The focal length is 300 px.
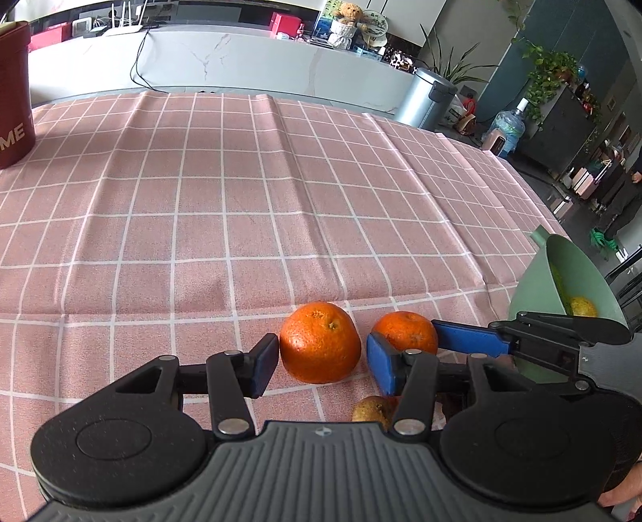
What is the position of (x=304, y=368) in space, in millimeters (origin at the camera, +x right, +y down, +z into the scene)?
(-9, 49, 139)

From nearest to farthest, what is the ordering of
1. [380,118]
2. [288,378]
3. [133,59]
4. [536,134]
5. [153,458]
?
[153,458] → [288,378] → [380,118] → [133,59] → [536,134]

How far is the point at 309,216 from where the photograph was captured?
25.2cm

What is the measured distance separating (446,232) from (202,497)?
1.061 ft

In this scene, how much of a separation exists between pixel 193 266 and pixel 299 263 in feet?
0.250

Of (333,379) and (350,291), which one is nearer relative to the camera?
(333,379)

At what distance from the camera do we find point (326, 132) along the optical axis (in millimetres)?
365

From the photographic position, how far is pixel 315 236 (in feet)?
0.784

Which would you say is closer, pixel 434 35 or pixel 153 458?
pixel 153 458

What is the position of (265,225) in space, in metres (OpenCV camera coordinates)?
(-0.044, -0.033, 0.231)

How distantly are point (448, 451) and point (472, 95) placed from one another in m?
2.746

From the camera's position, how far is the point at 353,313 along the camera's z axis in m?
0.207

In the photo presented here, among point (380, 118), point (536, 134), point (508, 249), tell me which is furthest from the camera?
point (536, 134)

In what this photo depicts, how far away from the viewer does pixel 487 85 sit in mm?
1896

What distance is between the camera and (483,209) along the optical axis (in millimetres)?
383

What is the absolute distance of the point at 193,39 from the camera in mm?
1015

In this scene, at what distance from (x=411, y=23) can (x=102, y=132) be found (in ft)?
6.586

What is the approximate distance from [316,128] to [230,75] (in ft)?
4.189

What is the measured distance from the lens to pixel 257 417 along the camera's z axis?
145 mm

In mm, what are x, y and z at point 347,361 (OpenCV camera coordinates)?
(12, 46, 143)

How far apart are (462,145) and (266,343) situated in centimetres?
59.4

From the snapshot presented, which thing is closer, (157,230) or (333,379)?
(333,379)

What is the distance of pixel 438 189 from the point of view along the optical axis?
0.367 meters
